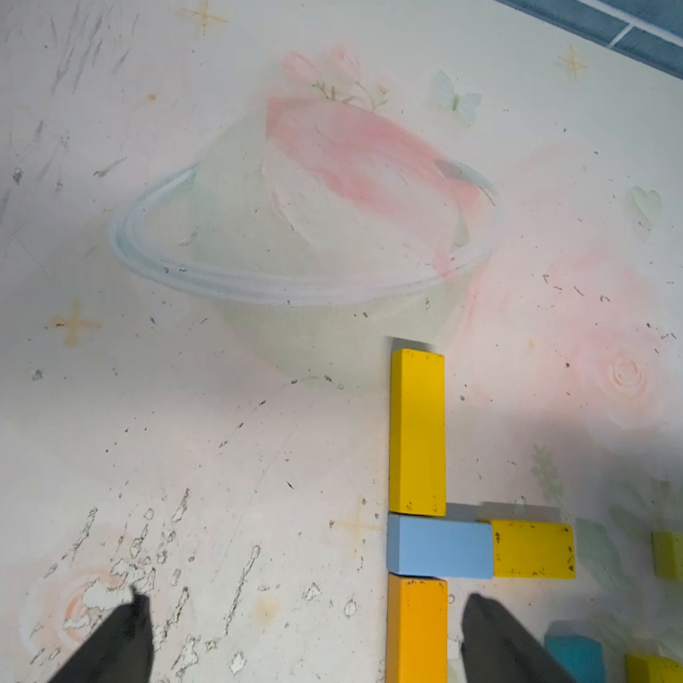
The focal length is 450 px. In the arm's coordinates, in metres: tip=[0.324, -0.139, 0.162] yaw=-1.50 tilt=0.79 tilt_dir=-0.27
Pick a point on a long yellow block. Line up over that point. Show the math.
Long yellow block: at (417, 428)
Going straight down, the gripper lands at: (215, 532)
Gap right in the picture ≈ 0.112 m
Gap up in the picture ≈ 0.050 m
Picture right, in the arm's axes = (cos(yaw), sin(yaw)) = (cos(-1.50), sin(-1.50)) = (0.071, -0.997)
Picture up, in the arm's axes = (-sin(yaw), cos(yaw)) = (0.997, 0.071)
Move = gap right × picture right + gap up × picture up = 0.112 × (0.071, -0.997) + 0.050 × (0.997, 0.071) = (0.058, -0.108) m
Target = tip + move = (0.324, -0.139) + (0.058, -0.108) = (0.382, -0.247) m
Length of the move = √(0.058² + (-0.108)²) = 0.123 m
Lined up before the move (within 0.02 m)? 0.123 ≥ 0.02, so no
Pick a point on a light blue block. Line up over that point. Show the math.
Light blue block: at (435, 548)
Going straight down, the gripper lands at: (215, 532)
Gap right in the picture ≈ 0.118 m
Gap up in the picture ≈ -0.011 m
Picture right, in the arm's axes = (cos(yaw), sin(yaw)) = (cos(-1.50), sin(-1.50)) = (0.071, -0.997)
Picture up, in the arm's axes = (-sin(yaw), cos(yaw)) = (0.997, 0.071)
Move = gap right × picture right + gap up × picture up = 0.118 × (0.071, -0.997) + (-0.011) × (0.997, 0.071) = (-0.003, -0.118) m
Target = tip + move = (0.324, -0.139) + (-0.003, -0.118) = (0.321, -0.257) m
Length of the move = √((-0.003)² + (-0.118)²) = 0.118 m
Lined up before the move (within 0.02 m)? 0.118 ≥ 0.02, so no
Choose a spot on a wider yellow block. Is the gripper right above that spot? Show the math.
Wider yellow block: at (655, 677)
Going straight down, the gripper lands at: (215, 532)
Gap right in the picture ≈ 0.265 m
Gap up in the picture ≈ -0.086 m
Picture right, in the arm's axes = (cos(yaw), sin(yaw)) = (cos(-1.50), sin(-1.50)) = (0.071, -0.997)
Picture up, in the arm's axes = (-sin(yaw), cos(yaw)) = (0.997, 0.071)
Move = gap right × picture right + gap up × picture up = 0.265 × (0.071, -0.997) + (-0.086) × (0.997, 0.071) = (-0.067, -0.270) m
Target = tip + move = (0.324, -0.139) + (-0.067, -0.270) = (0.257, -0.409) m
Length of the move = √((-0.067)² + (-0.270)²) = 0.278 m
Lined up (within 0.02 m)? 0.278 ≥ 0.02, so no
